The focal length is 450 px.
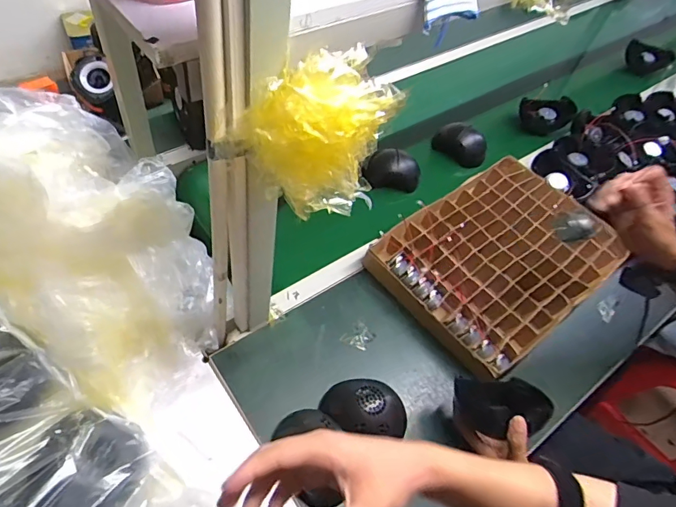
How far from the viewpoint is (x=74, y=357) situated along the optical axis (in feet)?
1.88

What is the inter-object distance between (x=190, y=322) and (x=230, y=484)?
1.447 feet

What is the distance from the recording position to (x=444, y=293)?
0.81 metres

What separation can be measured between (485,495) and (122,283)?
0.59 m

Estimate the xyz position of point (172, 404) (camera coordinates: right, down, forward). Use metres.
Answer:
(-0.255, 0.230, 0.662)

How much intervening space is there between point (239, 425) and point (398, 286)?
1.169 ft

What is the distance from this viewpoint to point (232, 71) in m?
0.36

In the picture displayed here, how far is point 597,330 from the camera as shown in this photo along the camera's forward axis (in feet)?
2.91

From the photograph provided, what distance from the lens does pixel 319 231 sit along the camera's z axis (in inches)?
46.02

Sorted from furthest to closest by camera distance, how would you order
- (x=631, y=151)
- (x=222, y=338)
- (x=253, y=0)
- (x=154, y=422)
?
(x=631, y=151) → (x=222, y=338) → (x=154, y=422) → (x=253, y=0)

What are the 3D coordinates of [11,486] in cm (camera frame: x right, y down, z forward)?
(-35.7, 25.5, 45.6)

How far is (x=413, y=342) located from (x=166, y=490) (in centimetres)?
46.0

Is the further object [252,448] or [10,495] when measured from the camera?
[252,448]

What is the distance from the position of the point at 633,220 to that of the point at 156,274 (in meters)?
0.70

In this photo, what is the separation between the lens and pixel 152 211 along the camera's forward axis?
774 millimetres

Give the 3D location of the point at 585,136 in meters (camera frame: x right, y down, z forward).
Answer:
(0.591, -0.285, 1.149)

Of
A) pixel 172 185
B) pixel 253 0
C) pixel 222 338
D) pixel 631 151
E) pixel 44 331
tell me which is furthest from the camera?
pixel 631 151

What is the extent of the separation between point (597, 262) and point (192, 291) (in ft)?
2.69

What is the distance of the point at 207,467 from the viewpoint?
2.008 ft

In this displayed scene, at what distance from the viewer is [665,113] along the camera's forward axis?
1.27 meters

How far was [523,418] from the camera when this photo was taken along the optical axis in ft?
2.06

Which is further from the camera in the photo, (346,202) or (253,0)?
(346,202)

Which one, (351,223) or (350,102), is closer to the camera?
(350,102)
